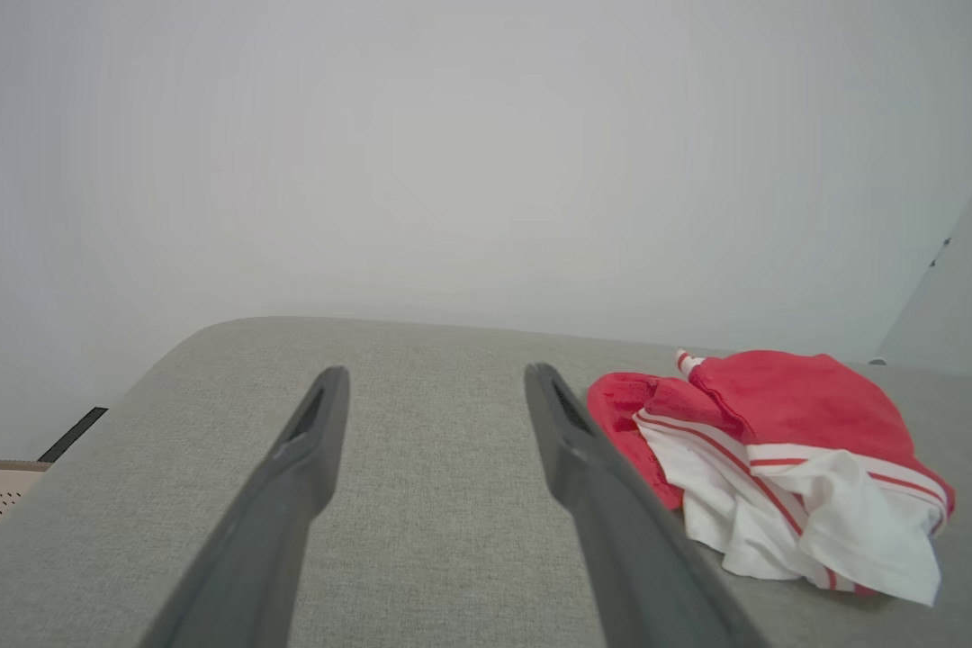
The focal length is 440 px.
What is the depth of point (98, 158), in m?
0.58
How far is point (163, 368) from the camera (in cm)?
44.0
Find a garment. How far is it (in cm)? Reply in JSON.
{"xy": [783, 460], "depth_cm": 25.2}
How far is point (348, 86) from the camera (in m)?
0.53
